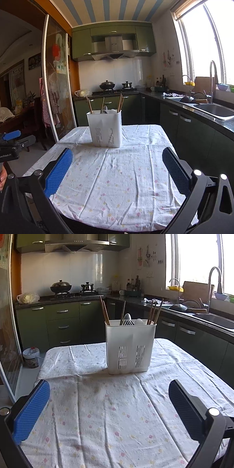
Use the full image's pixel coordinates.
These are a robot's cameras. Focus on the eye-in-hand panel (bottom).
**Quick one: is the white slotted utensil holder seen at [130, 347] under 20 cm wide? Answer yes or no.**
Yes.

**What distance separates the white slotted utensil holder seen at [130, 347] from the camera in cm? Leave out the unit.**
41

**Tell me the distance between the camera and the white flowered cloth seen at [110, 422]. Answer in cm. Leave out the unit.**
27

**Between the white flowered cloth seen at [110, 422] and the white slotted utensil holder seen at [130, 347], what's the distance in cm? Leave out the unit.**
21

